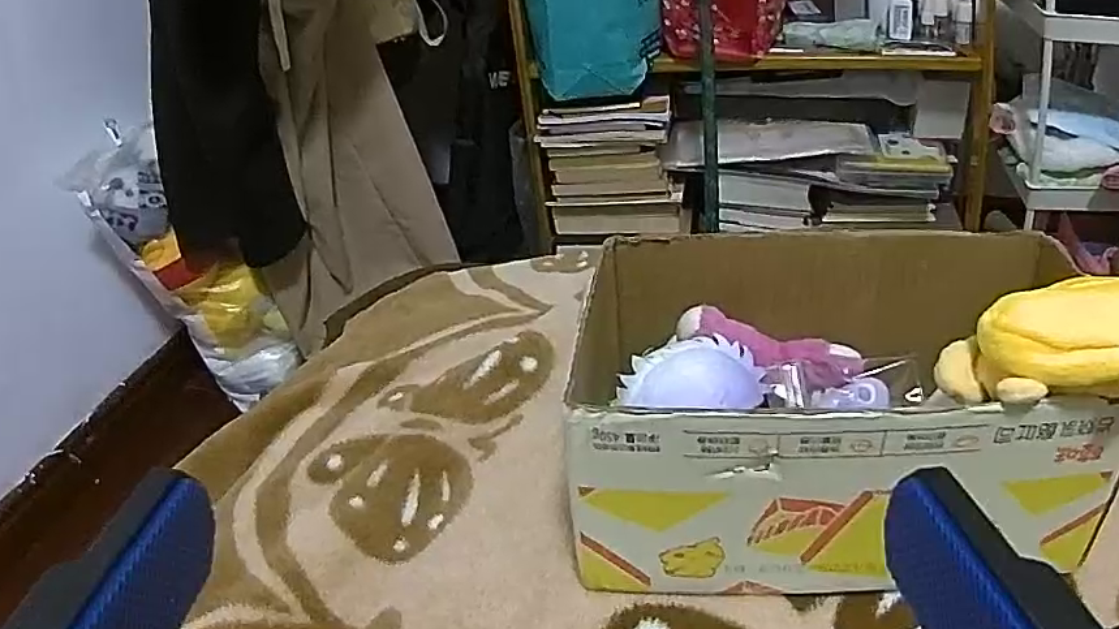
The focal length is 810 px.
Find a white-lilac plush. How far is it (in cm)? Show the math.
Location: (692, 375)
Edge pixels: (632, 374), (760, 377)
Span in pixels = √((760 − 632)² + (377 − 374)²) = 128 px
Actual span ≈ 5.8 cm
Distance from the camera = focal length × actual span ÷ span in pixels = 810 × 5.8 ÷ 128 = 36.7 cm
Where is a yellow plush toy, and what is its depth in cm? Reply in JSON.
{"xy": [1070, 340], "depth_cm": 24.2}
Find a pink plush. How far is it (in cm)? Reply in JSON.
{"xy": [770, 340], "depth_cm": 38.7}
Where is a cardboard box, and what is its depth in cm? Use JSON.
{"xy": [835, 503], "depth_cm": 29.2}
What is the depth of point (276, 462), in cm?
48.3
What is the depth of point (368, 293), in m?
1.225
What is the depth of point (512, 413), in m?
0.480
